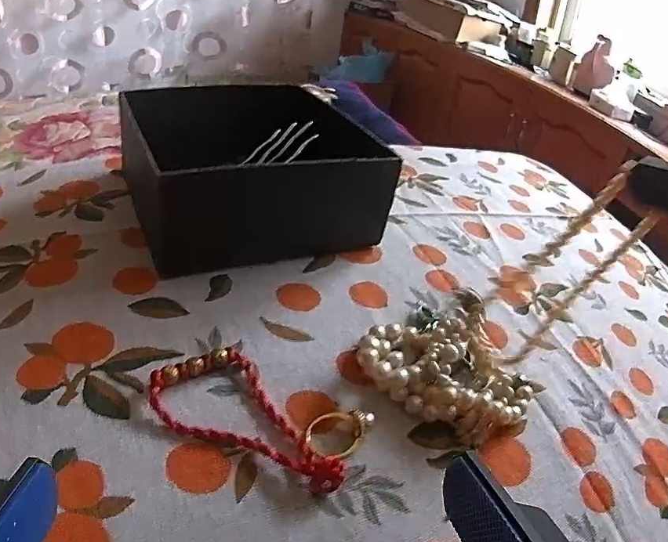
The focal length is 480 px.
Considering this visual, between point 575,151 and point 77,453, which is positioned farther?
point 575,151

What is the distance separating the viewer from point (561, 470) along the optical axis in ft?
0.586

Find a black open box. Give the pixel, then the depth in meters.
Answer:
(260, 175), 0.210 meters

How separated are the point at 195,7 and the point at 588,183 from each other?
1.650m

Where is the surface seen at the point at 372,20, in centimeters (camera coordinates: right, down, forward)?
(21.4, -113.6, 198.3)

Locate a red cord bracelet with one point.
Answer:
[229, 410]

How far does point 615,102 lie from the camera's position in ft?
4.123

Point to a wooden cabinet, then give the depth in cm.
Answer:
(503,96), 150.9 cm

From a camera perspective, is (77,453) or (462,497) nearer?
(462,497)

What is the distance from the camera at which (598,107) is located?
1.282 metres

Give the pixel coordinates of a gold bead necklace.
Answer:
[556, 311]

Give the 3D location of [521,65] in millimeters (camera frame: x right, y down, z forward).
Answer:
(746, -797, 1649)

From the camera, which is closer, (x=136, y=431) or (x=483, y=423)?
(x=136, y=431)

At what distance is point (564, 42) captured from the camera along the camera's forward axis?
5.379 feet

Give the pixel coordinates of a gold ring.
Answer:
(335, 432)

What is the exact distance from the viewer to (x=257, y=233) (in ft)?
0.753

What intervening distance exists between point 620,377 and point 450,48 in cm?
171.2

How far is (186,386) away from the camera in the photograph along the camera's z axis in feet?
0.571

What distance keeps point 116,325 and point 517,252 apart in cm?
25.7

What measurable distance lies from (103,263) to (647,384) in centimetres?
31.1

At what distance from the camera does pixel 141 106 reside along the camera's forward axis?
0.276m

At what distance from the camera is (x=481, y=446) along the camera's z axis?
181mm
